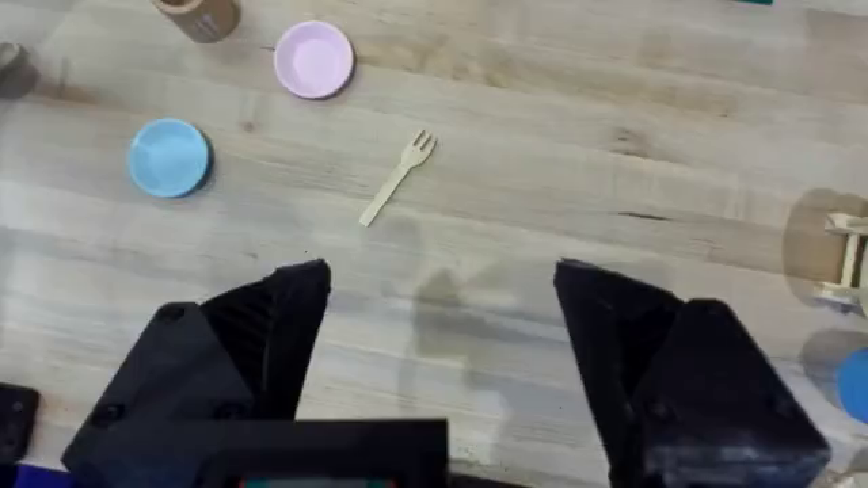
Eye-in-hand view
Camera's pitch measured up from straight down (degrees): 4°
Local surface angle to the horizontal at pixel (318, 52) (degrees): 1°
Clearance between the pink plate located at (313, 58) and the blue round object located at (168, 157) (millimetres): 95 millimeters
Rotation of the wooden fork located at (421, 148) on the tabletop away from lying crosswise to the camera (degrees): 52°
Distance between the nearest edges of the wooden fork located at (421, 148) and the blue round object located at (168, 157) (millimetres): 159 millimeters
